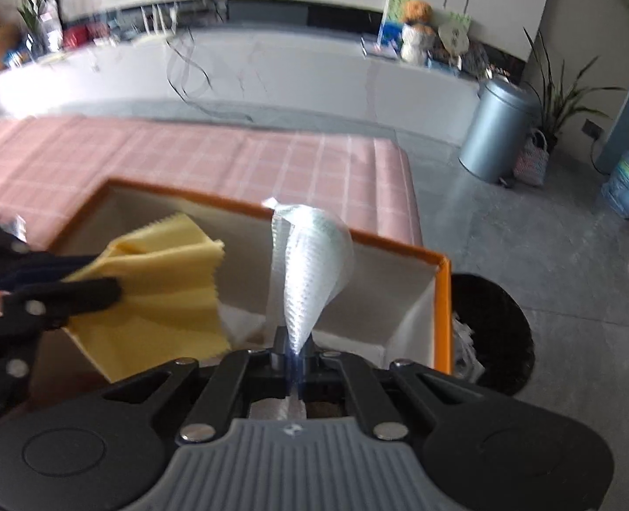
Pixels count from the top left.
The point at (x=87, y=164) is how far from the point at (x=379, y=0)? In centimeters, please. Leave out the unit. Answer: 136.0
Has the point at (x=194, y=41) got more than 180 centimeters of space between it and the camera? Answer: no
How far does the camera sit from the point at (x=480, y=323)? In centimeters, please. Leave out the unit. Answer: 55.7
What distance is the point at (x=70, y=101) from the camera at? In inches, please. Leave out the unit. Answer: 50.5
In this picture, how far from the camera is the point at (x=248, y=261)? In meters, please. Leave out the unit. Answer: 0.197
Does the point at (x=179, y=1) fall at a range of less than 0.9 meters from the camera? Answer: no
